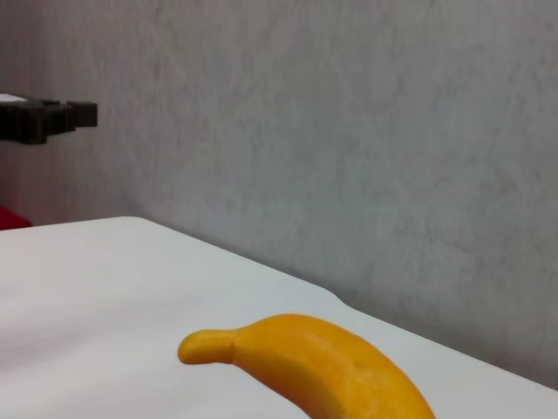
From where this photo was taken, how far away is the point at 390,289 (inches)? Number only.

24.8

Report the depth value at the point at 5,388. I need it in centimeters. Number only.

40.6

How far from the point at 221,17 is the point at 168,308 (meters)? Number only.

0.424

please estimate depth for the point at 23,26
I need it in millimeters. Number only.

1134

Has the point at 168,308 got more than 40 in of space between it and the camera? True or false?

False

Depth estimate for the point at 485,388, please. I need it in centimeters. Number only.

48.8

